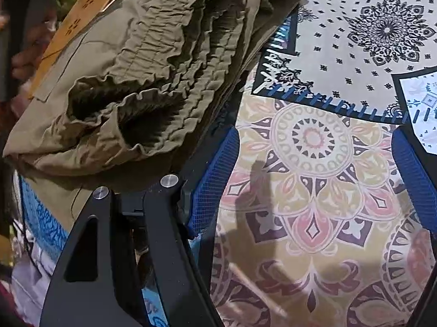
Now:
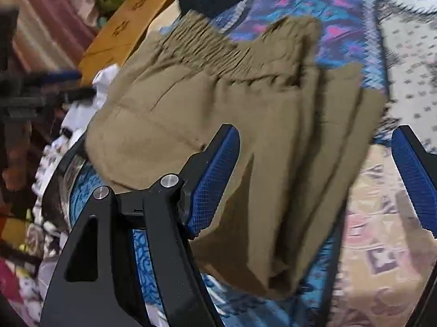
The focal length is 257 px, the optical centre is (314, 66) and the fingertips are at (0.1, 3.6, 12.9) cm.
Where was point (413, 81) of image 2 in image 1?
[327, 35]
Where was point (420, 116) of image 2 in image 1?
[331, 69]
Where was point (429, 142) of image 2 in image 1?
[339, 96]
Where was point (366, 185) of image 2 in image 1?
[250, 140]
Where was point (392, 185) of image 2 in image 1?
[282, 140]
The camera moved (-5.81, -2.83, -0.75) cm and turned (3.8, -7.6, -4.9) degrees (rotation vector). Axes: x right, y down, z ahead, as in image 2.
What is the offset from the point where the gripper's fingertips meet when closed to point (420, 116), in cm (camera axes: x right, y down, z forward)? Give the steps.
Match in image 1: (331, 69)
Lens distortion: too large to triangulate
Depth by eye ~ 22.1 cm
Right of the camera ~ 9.8 cm
Down from the camera ~ 4.6 cm
Offset = (right, down, depth) - fingertips = (9.8, 4.6, 22.1) - (0.1, 3.6, 12.9) = (9.7, 1.0, 9.2) cm
Between the fingers? no
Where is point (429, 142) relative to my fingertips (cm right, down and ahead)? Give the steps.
Match in image 1: (339, 96)
Lens distortion: too large to triangulate
Depth by eye ~ 20.3 cm
Right of the camera ~ 10.1 cm
Down from the camera ~ 6.7 cm
Offset = (right, down, depth) - fingertips = (10.1, 6.7, 20.3) - (0.1, 3.6, 12.9) = (10.0, 3.1, 7.4) cm
Between the fingers? no
